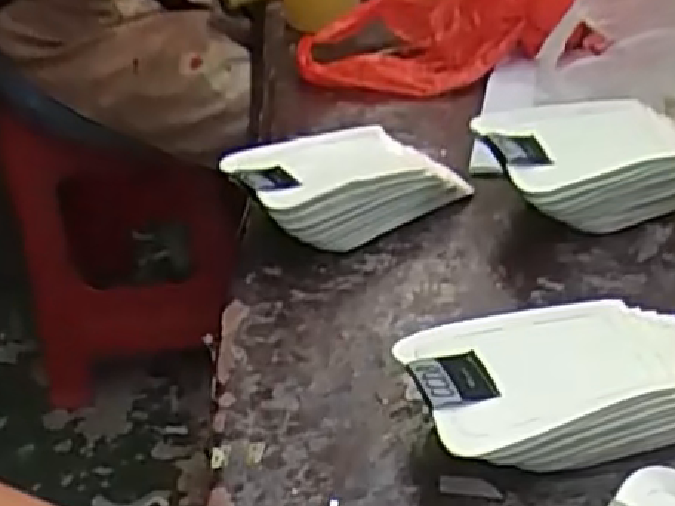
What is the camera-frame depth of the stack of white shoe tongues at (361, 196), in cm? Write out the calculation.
Edges: (219, 166), (472, 193)
Actual size across the line of sight ≈ 15.8 cm
Apparent size = sqrt((472 - 219)^2 + (193 - 166)^2) = 254 px
Focal length ≈ 970 px
Depth = focal length * actual size / apparent size = 970 * 15.8 / 254 = 60.3 cm
